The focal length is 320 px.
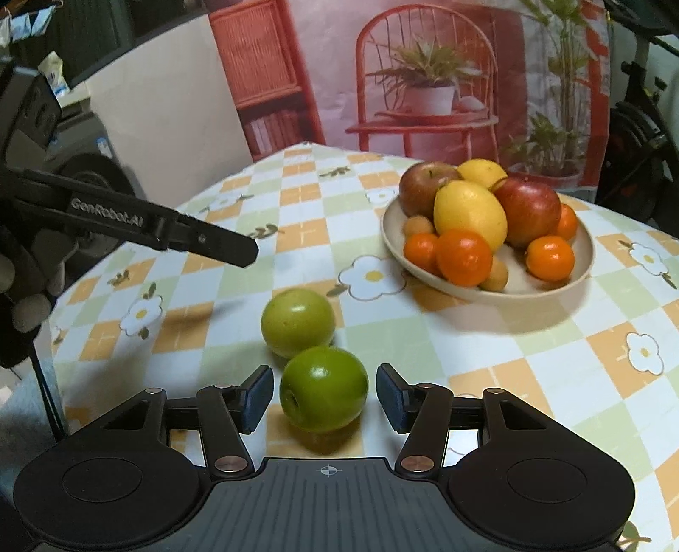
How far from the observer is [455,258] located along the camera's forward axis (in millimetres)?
184

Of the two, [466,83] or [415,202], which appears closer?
[415,202]

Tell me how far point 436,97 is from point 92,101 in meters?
1.30

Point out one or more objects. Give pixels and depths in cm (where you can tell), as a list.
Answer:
- paler green fruit [297, 322]: 18.7 cm
- darker green apple [324, 389]: 12.9 cm
- beige bowl [509, 293]

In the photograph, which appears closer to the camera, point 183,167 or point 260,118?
point 260,118

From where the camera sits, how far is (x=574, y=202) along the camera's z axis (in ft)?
0.95

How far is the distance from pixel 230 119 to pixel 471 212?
1098mm

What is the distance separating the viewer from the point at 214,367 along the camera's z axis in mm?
217

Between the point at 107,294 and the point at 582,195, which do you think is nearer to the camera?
the point at 107,294

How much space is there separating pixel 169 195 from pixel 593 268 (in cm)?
139.9

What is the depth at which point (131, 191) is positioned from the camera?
1065mm

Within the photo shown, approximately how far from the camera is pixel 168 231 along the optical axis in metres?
0.13

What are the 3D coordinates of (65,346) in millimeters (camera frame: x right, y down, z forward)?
(-304, 58, 274)

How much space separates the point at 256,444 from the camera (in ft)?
0.55

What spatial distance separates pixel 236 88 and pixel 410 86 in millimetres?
462

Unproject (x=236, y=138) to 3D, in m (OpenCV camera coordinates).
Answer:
(-0.335, -0.595, 1.057)

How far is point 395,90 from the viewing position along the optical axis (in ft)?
2.30

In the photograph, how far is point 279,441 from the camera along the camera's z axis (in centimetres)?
16.7
